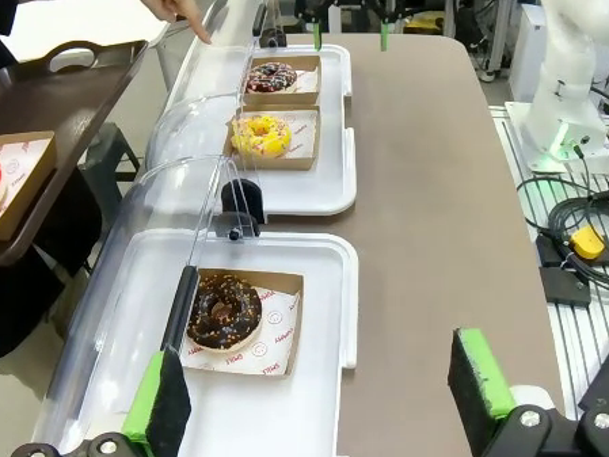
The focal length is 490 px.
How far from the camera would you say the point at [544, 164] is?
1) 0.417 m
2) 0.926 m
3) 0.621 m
2)

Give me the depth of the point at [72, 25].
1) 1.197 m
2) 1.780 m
1)

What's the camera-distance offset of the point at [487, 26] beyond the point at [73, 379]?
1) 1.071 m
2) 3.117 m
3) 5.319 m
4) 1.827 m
4)

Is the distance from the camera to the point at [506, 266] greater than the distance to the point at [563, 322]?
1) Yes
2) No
2)

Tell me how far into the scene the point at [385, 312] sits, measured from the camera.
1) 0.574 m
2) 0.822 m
1)

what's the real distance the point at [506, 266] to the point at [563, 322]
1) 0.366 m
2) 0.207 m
2)

